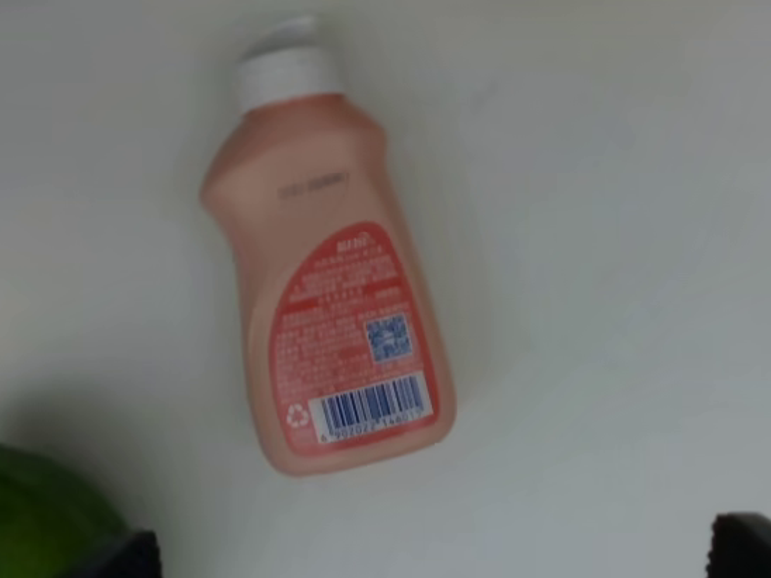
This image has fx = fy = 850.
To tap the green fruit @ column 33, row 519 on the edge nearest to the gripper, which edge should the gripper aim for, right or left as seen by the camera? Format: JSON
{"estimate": "right"}
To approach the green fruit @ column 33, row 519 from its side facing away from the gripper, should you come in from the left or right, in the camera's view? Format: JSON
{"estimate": "left"}
